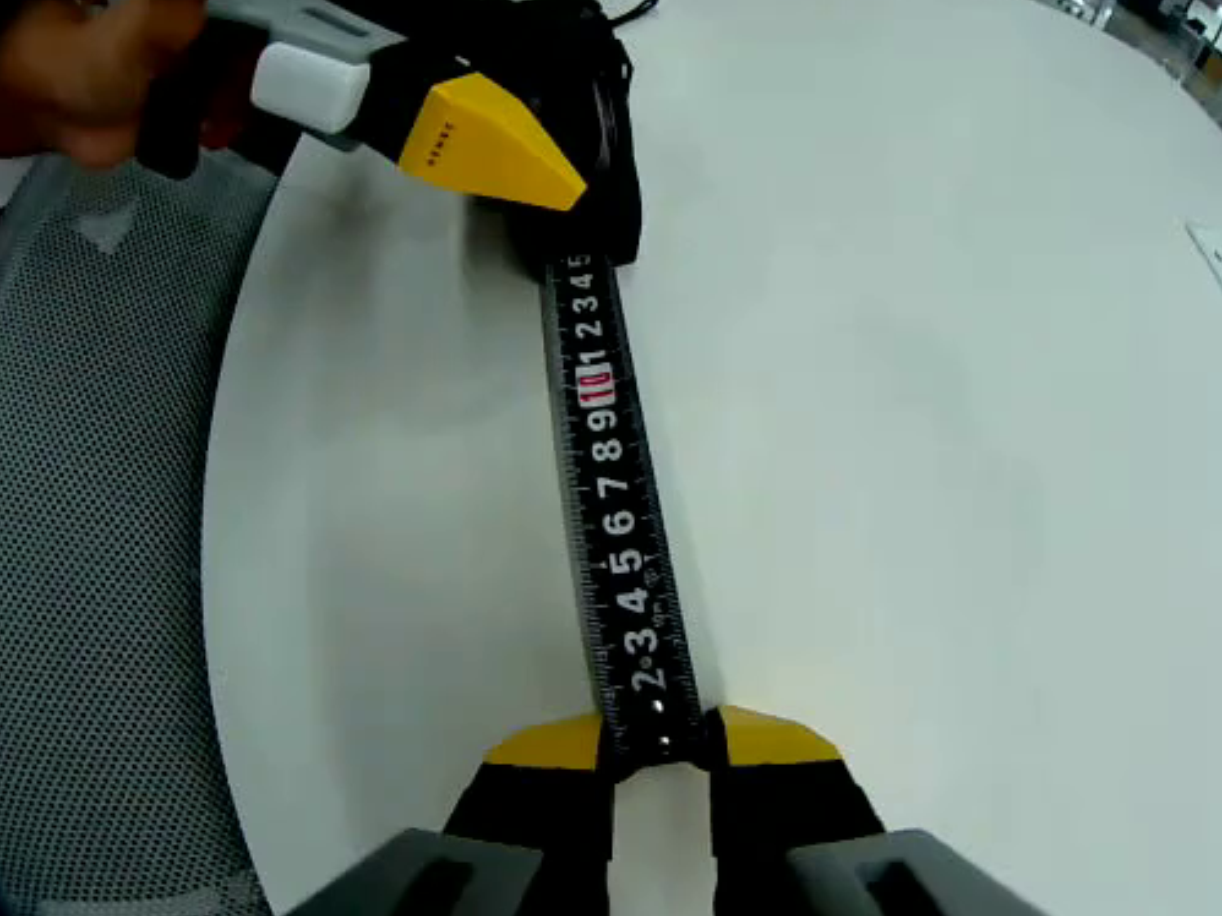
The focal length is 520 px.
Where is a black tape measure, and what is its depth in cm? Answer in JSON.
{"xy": [628, 603], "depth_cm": 11.9}
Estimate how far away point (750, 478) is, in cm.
14.5
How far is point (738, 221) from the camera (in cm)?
17.5
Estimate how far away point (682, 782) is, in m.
0.12
